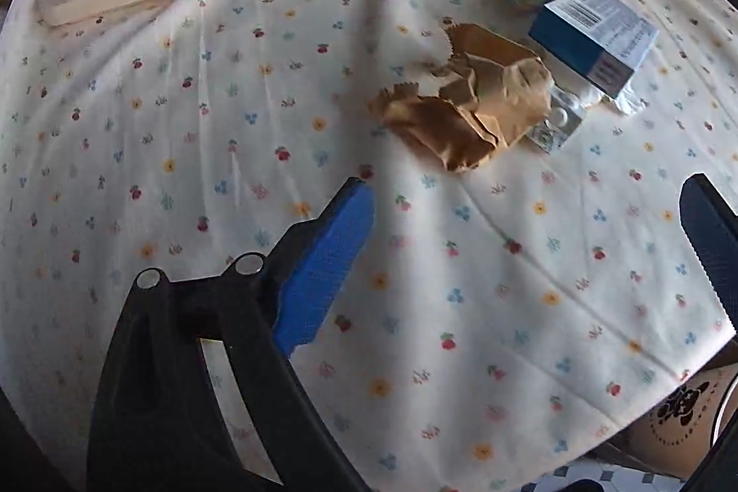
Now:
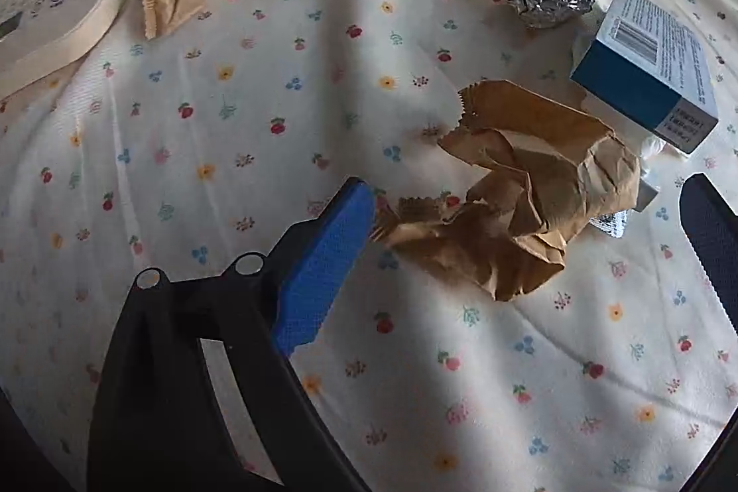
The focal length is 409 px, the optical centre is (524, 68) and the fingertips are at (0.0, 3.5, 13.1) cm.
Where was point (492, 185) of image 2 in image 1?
[455, 86]
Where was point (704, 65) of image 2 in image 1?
[647, 44]
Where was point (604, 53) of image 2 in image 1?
[549, 16]
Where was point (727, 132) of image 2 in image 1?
[673, 107]
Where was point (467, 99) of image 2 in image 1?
[451, 35]
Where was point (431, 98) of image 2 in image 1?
[431, 44]
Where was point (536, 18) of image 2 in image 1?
[520, 2]
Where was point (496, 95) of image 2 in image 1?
[469, 35]
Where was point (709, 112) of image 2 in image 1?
[627, 64]
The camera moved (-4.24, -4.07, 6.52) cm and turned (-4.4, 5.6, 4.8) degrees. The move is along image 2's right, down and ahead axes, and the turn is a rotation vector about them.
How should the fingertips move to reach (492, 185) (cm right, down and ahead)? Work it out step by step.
In image 1: (455, 86)
Lens distortion: small
With the camera's turn undone = (455, 86) rotated by (4.4, -5.6, -4.8) degrees = (414, 62)
Disparity in y = 62 - 185 = -123 px
Pixels from centre = 62 - 68 = -6 px
Depth = (focal length * move down - pixels from centre * move ahead) / disparity = (409 * (-4.07) - (-6) * 6.52) / (-123) = (-1664.63 - (-39.12)) / (-123) = -1625.51 / (-123) = 13.2 cm
Right of the camera = (x - centre x) * depth / focal length = (492 - 524) * 13.2 / 409 = -1.0 cm
Down from the camera = (y - centre y) * depth / focal length = (185 - 68) * 13.2 / 409 = 3.8 cm
From the fingertips = (right, down, depth) - fingertips = (-1.0, 3.8, 13.2) - (0.0, 3.5, 13.1) = (-1.0, 0.3, 0.1) cm
Is that point where the fingertips would close? yes
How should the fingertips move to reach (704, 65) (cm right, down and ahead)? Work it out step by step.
In image 1: (647, 44)
Lens distortion: too large to triangulate
Depth by eye: about 19.7 cm
Right of the camera: about 9.3 cm
Down from the camera: about -0.2 cm
From the fingertips = (right, down, depth) - fingertips = (9.3, -0.2, 19.7) - (0.0, 3.5, 13.1) = (9.3, -3.7, 6.6) cm
Is that point where the fingertips would close? no
